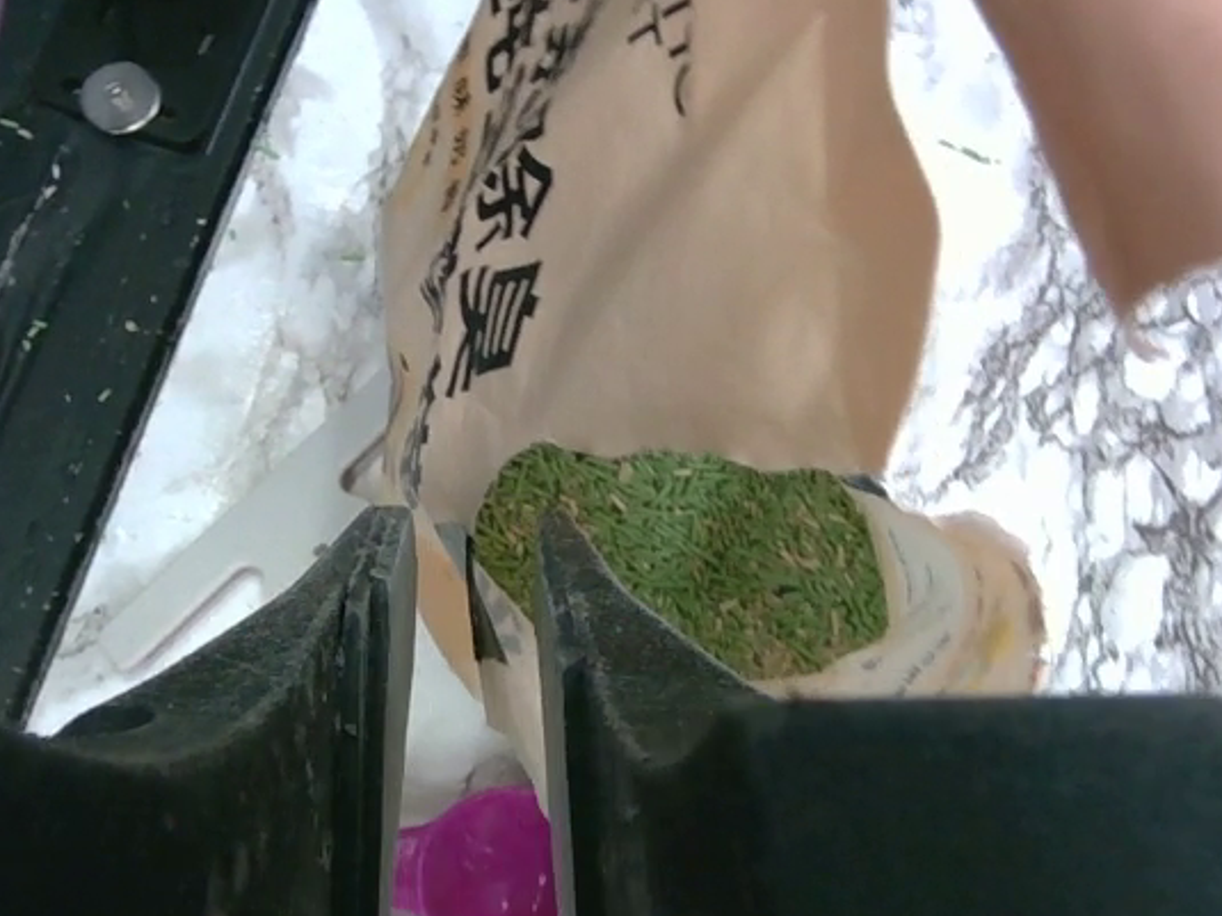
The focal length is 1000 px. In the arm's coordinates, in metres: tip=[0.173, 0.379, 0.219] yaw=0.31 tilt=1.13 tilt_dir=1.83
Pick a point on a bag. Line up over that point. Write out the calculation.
Bag: at (633, 193)
Where the gripper would land: (441, 605)
Gap right in the image ≈ 0.018 m
Gap up in the image ≈ 0.037 m
Image right, in the arm's axes = (cos(yaw), sin(yaw)) = (cos(0.31), sin(0.31)) = (0.952, 0.305)
Image up, in the arm's axes = (-sin(yaw), cos(yaw)) = (-0.305, 0.952)
Move = gap right × image right + gap up × image up = 0.018 × (0.952, 0.305) + 0.037 × (-0.305, 0.952) = (0.006, 0.041) m
Target = tip + move = (0.173, 0.379) + (0.006, 0.041) = (0.179, 0.420) m
Distance to move = √(0.006² + 0.041²) = 0.041 m
Lined up before moving (within 0.02 m)? 0.041 ≥ 0.02, so no
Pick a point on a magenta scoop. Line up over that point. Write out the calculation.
Magenta scoop: at (471, 855)
Where the gripper would land: (441, 605)
Gap right in the image ≈ 0.009 m
Gap up in the image ≈ -0.076 m
Image right, in the arm's axes = (cos(yaw), sin(yaw)) = (cos(0.31), sin(0.31)) = (0.952, 0.305)
Image up, in the arm's axes = (-sin(yaw), cos(yaw)) = (-0.305, 0.952)
Move = gap right × image right + gap up × image up = 0.009 × (0.952, 0.305) + (-0.076) × (-0.305, 0.952) = (0.032, -0.070) m
Target = tip + move = (0.173, 0.379) + (0.032, -0.070) = (0.205, 0.309) m
Distance to move = √(0.032² + (-0.070)²) = 0.077 m
Lined up before moving (within 0.02 m)? 0.077 ≥ 0.02, so no
